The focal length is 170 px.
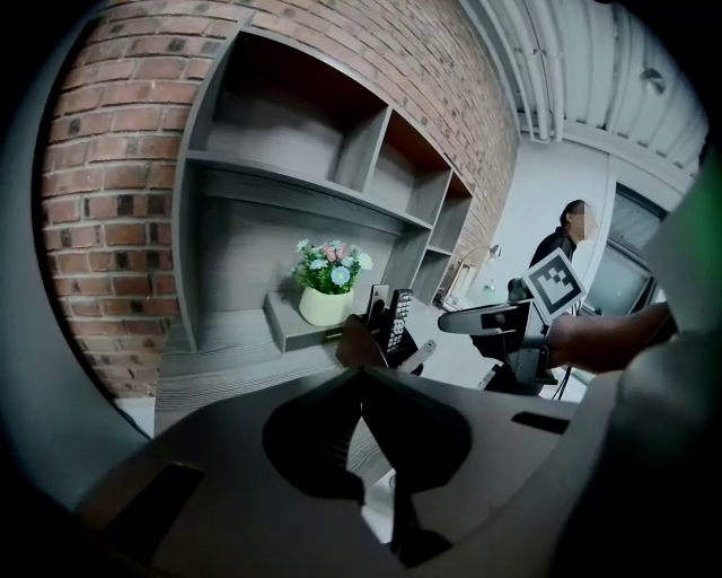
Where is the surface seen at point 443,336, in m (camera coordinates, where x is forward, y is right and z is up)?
(0.578, 0.310, -0.184)

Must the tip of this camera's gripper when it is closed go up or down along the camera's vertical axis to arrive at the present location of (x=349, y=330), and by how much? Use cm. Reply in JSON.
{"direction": "down", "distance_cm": 3.1}

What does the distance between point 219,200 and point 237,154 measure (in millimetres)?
101

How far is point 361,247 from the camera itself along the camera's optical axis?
0.56 meters

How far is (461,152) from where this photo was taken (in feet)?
2.12

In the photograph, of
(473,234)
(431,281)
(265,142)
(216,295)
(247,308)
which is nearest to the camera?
(265,142)

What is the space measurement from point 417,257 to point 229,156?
1.827 ft

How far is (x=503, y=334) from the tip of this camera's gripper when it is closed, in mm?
188

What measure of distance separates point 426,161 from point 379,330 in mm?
542

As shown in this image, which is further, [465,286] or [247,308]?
[465,286]

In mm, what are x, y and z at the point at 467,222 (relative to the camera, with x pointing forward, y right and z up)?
(995, 724, 432)

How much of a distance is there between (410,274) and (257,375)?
1.748 feet

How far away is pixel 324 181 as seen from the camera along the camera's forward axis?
0.864ft

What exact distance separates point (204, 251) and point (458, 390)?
0.46 meters

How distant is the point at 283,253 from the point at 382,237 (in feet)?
1.13

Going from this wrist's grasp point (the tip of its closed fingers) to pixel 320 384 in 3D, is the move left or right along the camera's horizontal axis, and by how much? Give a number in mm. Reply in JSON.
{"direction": "left", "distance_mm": 27}

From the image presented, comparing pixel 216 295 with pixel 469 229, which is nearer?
pixel 216 295

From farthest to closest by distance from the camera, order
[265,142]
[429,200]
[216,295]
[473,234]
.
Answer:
[473,234], [429,200], [216,295], [265,142]

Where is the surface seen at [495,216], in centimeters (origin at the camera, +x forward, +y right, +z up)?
(135.5, 134.7, 70.4)

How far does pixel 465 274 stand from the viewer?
38.76 inches

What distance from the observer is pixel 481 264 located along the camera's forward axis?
1.68 meters

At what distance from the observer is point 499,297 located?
1.61 meters

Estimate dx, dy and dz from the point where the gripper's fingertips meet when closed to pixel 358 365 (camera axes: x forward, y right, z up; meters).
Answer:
(0.199, -0.011, -0.096)

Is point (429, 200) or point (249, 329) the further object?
point (429, 200)

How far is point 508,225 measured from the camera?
147.8 cm

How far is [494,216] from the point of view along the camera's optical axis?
1.33m

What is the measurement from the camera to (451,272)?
1161 mm
